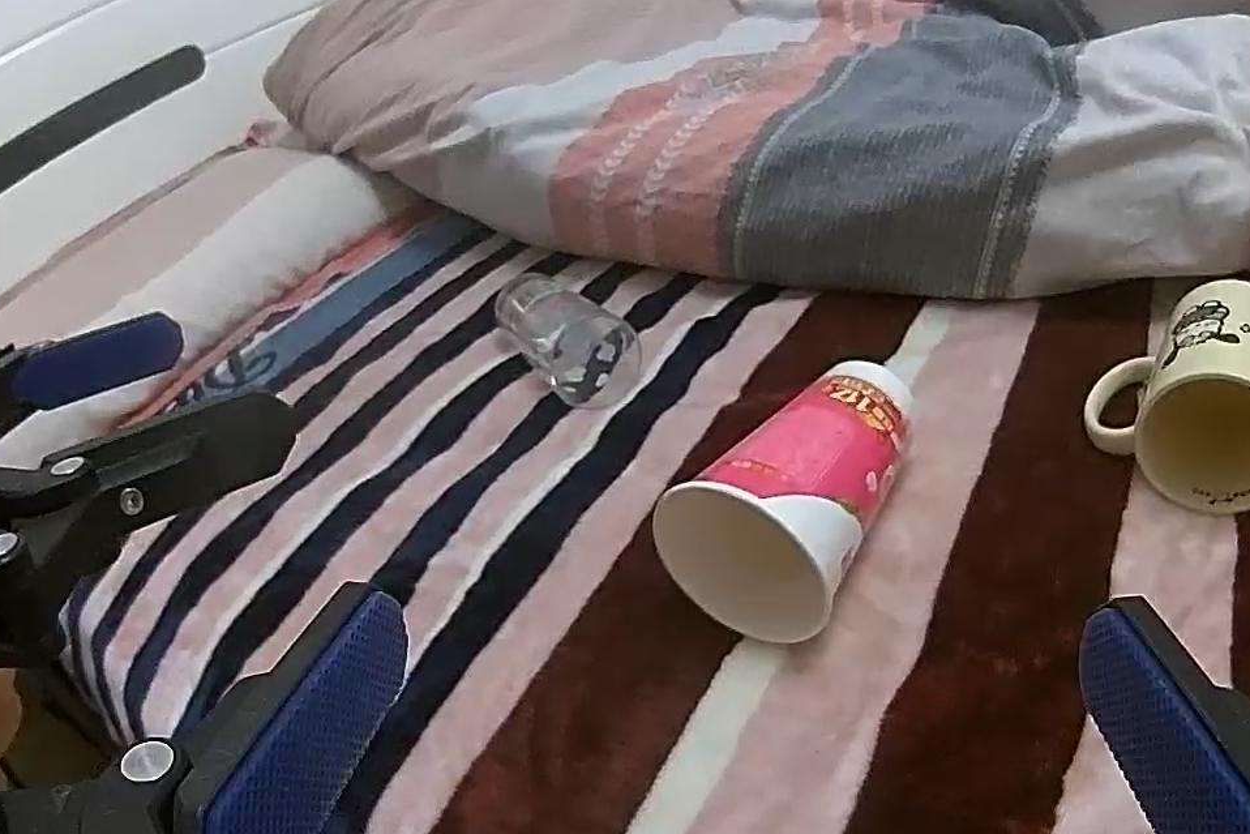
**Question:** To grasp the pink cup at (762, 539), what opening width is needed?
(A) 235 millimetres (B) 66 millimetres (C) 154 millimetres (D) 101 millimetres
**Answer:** B

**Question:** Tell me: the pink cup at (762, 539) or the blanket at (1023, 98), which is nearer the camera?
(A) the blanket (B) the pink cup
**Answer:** B

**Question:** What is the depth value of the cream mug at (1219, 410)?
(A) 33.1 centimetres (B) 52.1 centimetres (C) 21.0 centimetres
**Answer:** A

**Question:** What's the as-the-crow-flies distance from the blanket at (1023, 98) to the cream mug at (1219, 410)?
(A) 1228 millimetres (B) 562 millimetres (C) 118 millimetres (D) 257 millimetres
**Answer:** D

